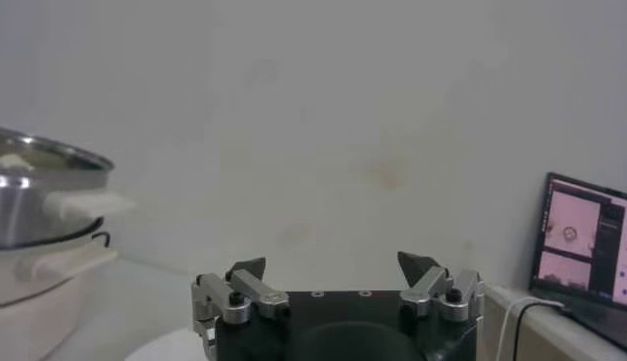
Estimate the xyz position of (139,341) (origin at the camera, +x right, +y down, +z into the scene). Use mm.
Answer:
(-235, 217, 441)

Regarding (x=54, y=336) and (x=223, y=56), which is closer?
(x=54, y=336)

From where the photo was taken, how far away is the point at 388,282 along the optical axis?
69.4cm

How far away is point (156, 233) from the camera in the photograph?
0.673 m

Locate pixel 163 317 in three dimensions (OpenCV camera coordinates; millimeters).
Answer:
(-234, 213, 510)

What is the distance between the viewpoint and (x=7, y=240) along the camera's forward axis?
0.286m

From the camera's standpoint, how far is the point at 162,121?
68.4cm

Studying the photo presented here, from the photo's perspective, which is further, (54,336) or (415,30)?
(415,30)

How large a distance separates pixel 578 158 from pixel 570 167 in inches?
1.05

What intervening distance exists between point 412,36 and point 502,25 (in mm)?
195

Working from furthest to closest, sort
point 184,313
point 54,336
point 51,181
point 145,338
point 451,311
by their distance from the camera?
point 184,313 → point 145,338 → point 54,336 → point 51,181 → point 451,311

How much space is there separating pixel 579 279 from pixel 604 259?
75mm

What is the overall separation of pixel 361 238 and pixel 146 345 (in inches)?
16.82

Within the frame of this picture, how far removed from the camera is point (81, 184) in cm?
34.1

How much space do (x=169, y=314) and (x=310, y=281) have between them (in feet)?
0.914

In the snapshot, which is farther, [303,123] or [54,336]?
[303,123]

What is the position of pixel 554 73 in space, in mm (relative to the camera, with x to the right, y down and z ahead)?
(517, -229, 695)

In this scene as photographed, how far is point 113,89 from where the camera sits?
68.4cm

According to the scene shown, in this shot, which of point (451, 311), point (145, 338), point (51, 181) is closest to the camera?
point (451, 311)

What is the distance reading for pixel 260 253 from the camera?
0.682 metres

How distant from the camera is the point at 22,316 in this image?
0.316 m

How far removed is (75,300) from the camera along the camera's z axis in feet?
1.313

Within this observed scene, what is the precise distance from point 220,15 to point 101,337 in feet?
1.965
